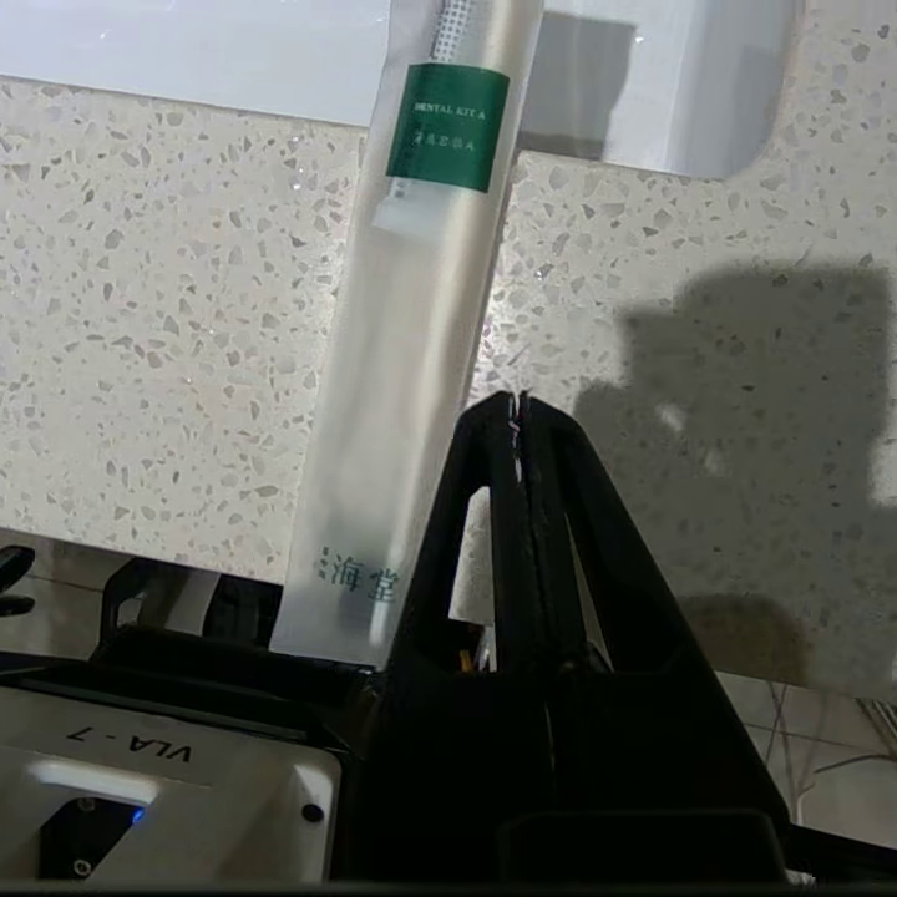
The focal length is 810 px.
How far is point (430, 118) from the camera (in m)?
0.200
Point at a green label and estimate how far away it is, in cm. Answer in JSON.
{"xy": [450, 113], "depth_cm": 19.9}
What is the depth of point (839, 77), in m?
0.199
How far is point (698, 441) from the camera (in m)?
0.214
